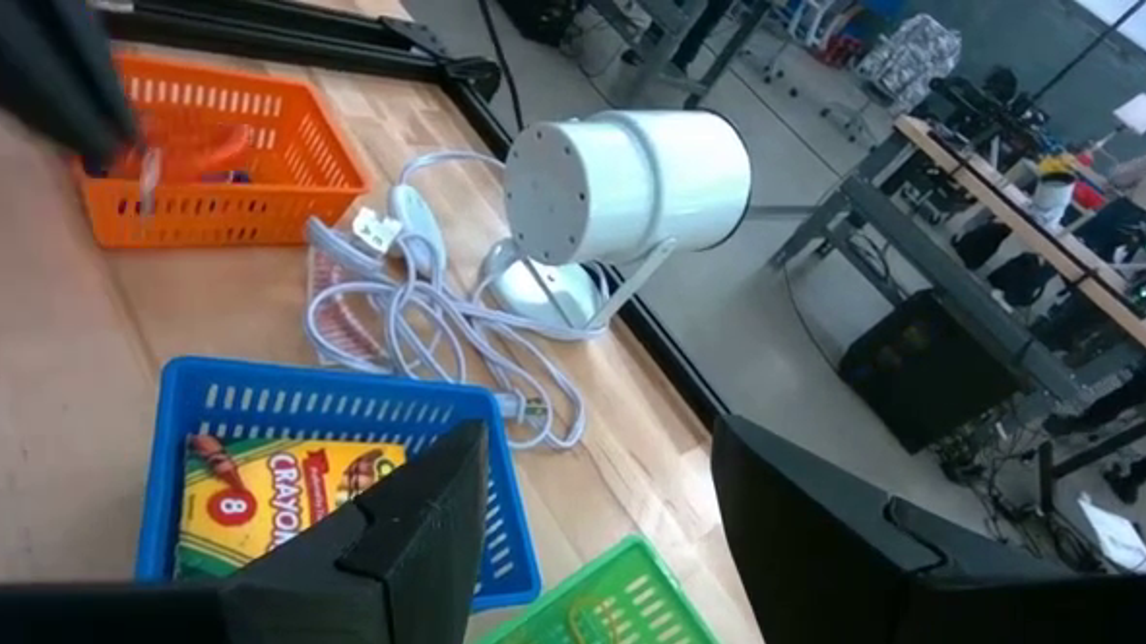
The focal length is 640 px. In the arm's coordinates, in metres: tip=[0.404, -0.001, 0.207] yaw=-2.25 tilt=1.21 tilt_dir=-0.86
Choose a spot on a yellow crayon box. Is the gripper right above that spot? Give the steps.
Yellow crayon box: pixel (262, 483)
Where the gripper would land: below the picture
Error right in the picture ≈ -0.062 m
Error up in the picture ≈ 0.085 m
Picture right, in the arm's axes = (cos(yaw), sin(yaw)) = (cos(-2.25), sin(-2.25)) = (-0.628, -0.778)
Picture up, in the arm's axes = (-sin(yaw), cos(yaw)) = (0.778, -0.628)
Move = error right × picture right + error up × picture up = -0.062 × (-0.628, -0.778) + 0.085 × (0.778, -0.628) = (0.105, -0.005) m
New position = tip + move = (0.404, -0.001) + (0.105, -0.005) = (0.509, -0.006) m
Length of the move = √(0.105² + (-0.005)²) = 0.105 m
Lined up (within 0.02 m)? 0.105 ≥ 0.02, so no
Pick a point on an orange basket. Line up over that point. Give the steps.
Orange basket: pixel (198, 103)
Where the gripper would land: below the picture
Error right in the picture ≈ -0.181 m
Error up in the picture ≈ 0.327 m
Picture right, in the arm's axes = (cos(yaw), sin(yaw)) = (cos(-2.25), sin(-2.25)) = (-0.628, -0.778)
Picture up, in the arm's axes = (-sin(yaw), cos(yaw)) = (0.778, -0.628)
Move = error right × picture right + error up × picture up = -0.181 × (-0.628, -0.778) + 0.327 × (0.778, -0.628) = (0.368, -0.065) m
New position = tip + move = (0.404, -0.001) + (0.368, -0.065) = (0.772, -0.066) m
Length of the move = √(0.368² + (-0.065)²) = 0.374 m
Lined up to begin with (within 0.02 m)? 0.374 ≥ 0.02, so no
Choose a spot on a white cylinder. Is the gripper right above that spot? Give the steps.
White cylinder: pixel (625, 177)
Where the gripper would land: below the picture
Error right in the picture ≈ 0.072 m
Error up in the picture ≈ 0.285 m
Picture right, in the arm's axes = (cos(yaw), sin(yaw)) = (cos(-2.25), sin(-2.25)) = (-0.628, -0.778)
Picture up, in the arm's axes = (-sin(yaw), cos(yaw)) = (0.778, -0.628)
Move = error right × picture right + error up × picture up = 0.072 × (-0.628, -0.778) + 0.285 × (0.778, -0.628) = (0.177, -0.235) m
New position = tip + move = (0.404, -0.001) + (0.177, -0.235) = (0.581, -0.236) m
Length of the move = √(0.177² + (-0.235)²) = 0.294 m
Lined up (within 0.02 m)? 0.294 ≥ 0.02, so no
